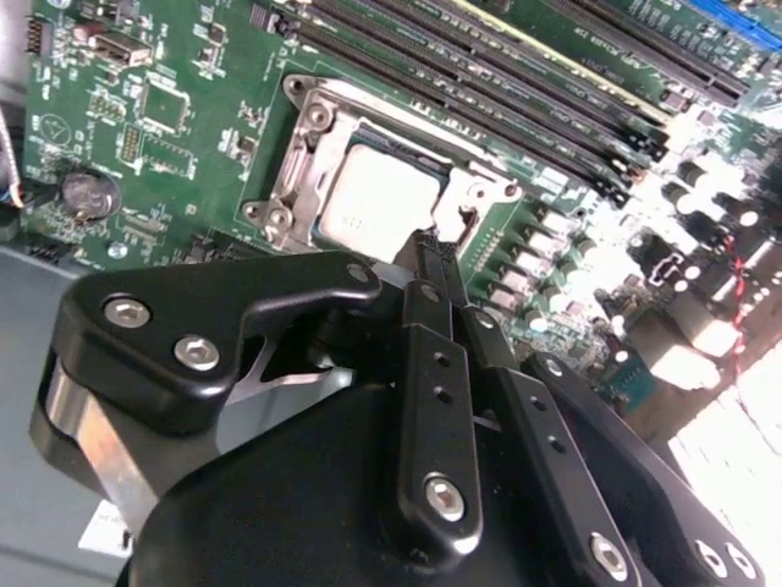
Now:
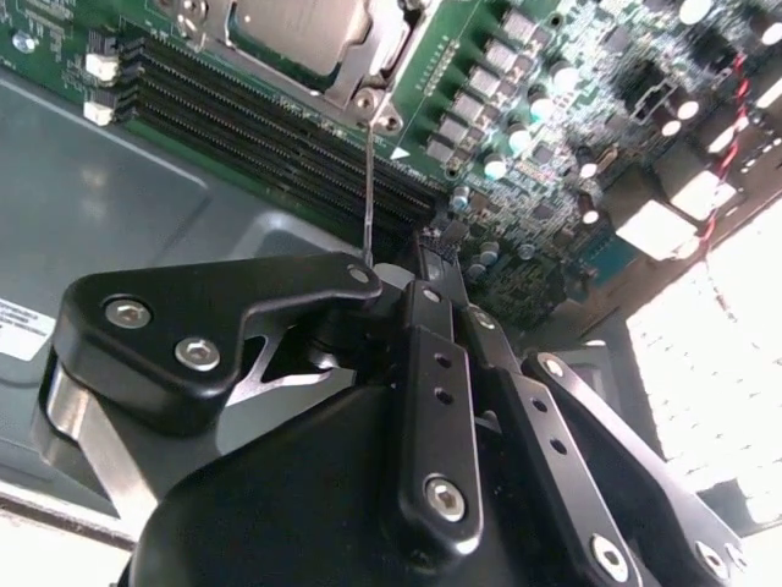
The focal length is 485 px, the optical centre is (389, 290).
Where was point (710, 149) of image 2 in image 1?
[713, 298]
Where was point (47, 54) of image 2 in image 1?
[136, 258]
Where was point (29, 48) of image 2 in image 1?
[122, 254]
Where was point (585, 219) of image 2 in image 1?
[617, 358]
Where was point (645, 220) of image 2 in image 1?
[674, 361]
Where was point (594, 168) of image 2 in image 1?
[621, 318]
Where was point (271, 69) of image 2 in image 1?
hidden
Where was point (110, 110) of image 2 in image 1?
hidden
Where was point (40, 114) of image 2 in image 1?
hidden
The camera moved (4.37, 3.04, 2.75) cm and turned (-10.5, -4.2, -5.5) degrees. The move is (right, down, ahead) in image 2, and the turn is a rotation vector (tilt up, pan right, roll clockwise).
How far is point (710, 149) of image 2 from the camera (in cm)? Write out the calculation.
Match in image 1: (713, 298)
Lens distortion: small
Corrected for the turn = (713, 298) rotated by (10.5, 4.2, 5.5) degrees = (772, 242)
Disparity in y = 242 − 149 = 93 px
Pixels from centre = 242 − 290 = -48 px
Depth = (focal length × move down − pixels from centre × move ahead) / disparity = (485 × 3.04 − (-48) × 2.75) / 93 = (1474.4 − (-132)) / 93 = 1606.4 / 93 = 17.3 cm
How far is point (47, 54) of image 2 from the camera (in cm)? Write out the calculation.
Match in image 1: (136, 258)
Lens distortion: small
Corrected for the turn = (136, 258) rotated by (10.5, 4.2, 5.5) degrees = (181, 147)
Disparity in x = 181 − 47 = 134 px
Pixels from centre = 181 − 389 = -208 px
Depth = (focal length × move right − pixels from centre × move ahead) / disparity = (485 × 4.37 − (-208) × 2.75) / 134 = (2119.45 − (-572)) / 134 = 2691.45 / 134 = 20.1 cm
